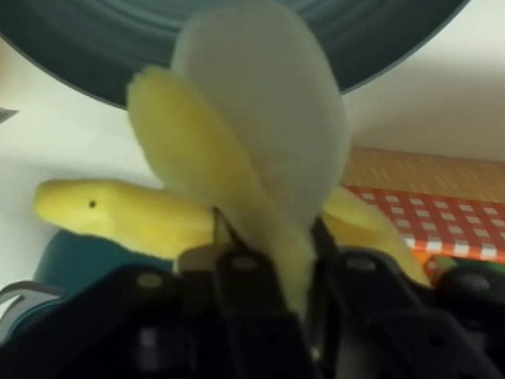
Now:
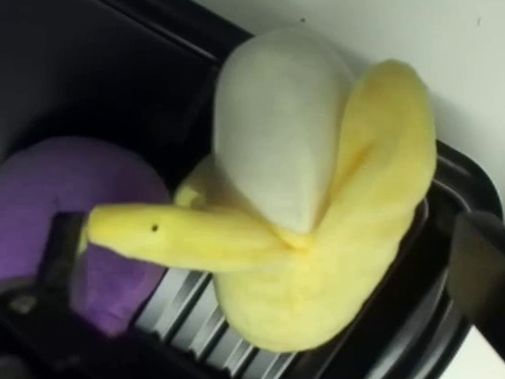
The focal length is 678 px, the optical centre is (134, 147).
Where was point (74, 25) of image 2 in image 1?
out of view
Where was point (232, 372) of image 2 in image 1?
out of view
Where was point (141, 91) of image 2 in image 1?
out of view
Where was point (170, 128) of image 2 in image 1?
out of view
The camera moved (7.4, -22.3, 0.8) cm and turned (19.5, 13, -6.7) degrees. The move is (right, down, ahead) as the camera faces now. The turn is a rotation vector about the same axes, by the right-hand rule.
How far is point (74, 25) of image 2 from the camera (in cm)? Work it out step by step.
In image 1: out of view, so can't triangulate
Depth by eye ~ 24.6 cm
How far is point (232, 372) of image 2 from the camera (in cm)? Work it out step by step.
In image 1: out of view, so can't triangulate
Depth by eye ~ 28.0 cm
